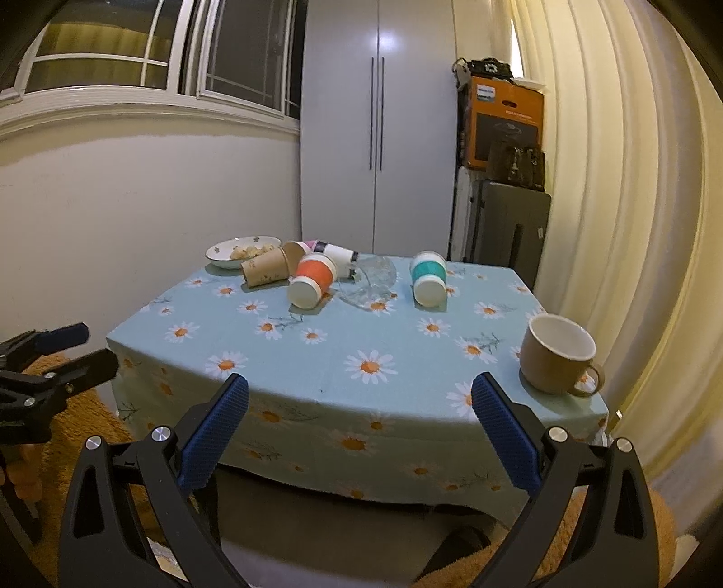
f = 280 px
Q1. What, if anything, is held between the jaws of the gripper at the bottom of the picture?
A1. nothing at all

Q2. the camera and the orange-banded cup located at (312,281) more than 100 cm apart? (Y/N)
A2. N.

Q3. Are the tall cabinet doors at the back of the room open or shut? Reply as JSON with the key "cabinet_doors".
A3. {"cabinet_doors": "shut"}

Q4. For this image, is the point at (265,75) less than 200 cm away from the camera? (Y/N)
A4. Y.

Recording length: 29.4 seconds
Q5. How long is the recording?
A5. The recording is 29.4 seconds long.

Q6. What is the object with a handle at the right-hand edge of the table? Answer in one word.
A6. Mug

